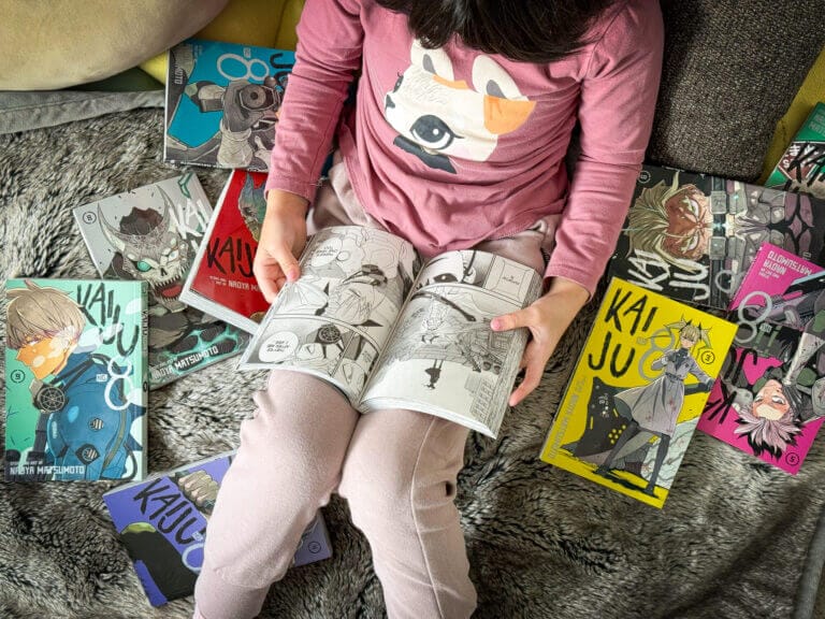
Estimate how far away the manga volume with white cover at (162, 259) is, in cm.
93.9
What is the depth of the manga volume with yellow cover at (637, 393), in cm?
91.7
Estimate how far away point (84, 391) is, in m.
0.90
